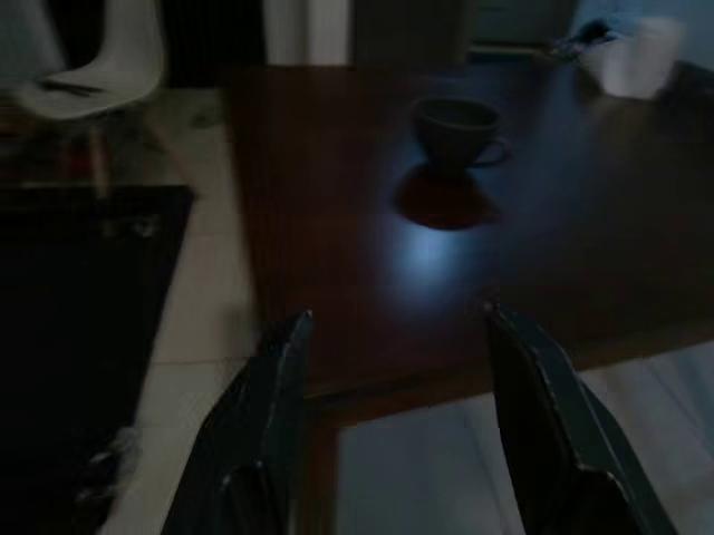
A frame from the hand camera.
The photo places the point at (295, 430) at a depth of 8.2cm.
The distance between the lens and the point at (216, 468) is 6.8cm.
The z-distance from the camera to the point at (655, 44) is 77.6cm.
